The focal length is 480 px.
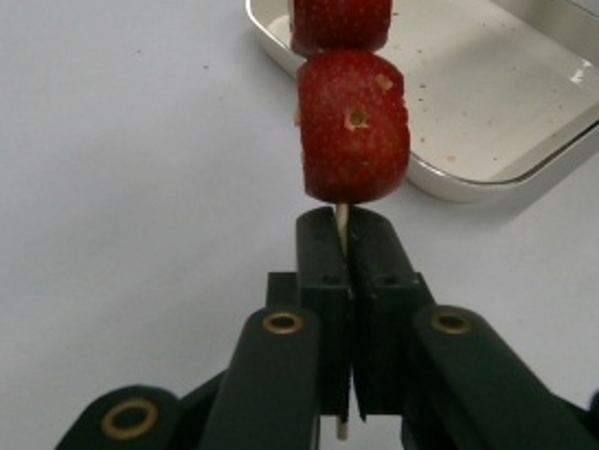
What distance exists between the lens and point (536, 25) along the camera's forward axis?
0.25 metres

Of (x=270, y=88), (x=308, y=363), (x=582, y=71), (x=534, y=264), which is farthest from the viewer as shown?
(x=582, y=71)

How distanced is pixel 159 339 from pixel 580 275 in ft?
0.47

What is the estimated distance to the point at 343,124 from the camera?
0.260 feet

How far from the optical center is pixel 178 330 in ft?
0.47

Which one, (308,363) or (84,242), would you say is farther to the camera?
(84,242)

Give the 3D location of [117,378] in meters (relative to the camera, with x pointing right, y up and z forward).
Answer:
(-0.051, -0.043, 0.132)

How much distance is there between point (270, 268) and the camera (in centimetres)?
15.7

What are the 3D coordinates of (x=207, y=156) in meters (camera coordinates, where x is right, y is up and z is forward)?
(-0.035, 0.026, 0.182)

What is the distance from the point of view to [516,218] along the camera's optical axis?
0.18 m

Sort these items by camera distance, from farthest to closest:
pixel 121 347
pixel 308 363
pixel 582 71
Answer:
pixel 582 71 > pixel 121 347 > pixel 308 363

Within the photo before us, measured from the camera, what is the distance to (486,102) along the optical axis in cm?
21.4

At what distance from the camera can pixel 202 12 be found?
0.24 meters

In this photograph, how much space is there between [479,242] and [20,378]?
152mm

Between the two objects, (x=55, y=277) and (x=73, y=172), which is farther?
(x=73, y=172)

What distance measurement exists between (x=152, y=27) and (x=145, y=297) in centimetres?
14.3

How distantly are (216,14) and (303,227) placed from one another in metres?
0.18

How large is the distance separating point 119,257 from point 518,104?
0.595ft

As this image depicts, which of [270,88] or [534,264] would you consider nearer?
[534,264]

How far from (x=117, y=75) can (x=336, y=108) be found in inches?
6.18

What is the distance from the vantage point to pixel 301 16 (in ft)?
0.30

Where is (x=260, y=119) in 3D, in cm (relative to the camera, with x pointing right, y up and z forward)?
(-1.6, 4.3, 19.6)

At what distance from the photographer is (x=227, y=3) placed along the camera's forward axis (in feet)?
0.80
